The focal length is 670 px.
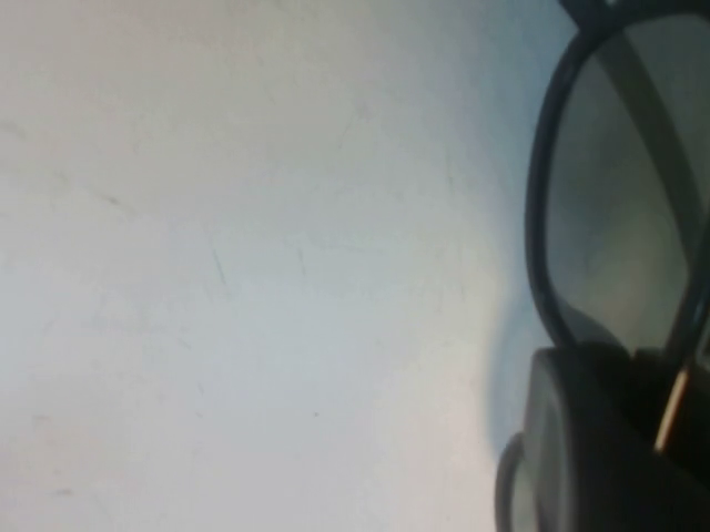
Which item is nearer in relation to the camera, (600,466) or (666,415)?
(600,466)

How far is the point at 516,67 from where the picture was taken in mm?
140

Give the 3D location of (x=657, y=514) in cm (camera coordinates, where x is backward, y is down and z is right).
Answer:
(-6.8, 2.3, 3.0)

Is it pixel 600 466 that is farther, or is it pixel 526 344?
pixel 526 344

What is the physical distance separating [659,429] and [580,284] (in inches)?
1.83

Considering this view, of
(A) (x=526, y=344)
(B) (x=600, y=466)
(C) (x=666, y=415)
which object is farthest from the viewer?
(A) (x=526, y=344)

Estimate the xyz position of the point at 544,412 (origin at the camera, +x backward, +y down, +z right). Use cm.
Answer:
(-10.6, 2.1, 3.0)

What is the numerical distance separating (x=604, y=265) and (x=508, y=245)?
21 millimetres

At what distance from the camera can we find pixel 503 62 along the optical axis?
0.142 metres

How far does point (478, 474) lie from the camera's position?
0.188 metres

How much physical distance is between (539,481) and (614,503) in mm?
39

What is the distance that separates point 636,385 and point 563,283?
0.124 ft

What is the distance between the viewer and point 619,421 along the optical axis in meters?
0.090

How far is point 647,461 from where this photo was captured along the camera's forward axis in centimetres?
8.1

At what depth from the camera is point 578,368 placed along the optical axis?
10.7 cm

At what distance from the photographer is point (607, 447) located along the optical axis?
0.083m

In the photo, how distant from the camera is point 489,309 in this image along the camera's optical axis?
0.539 ft
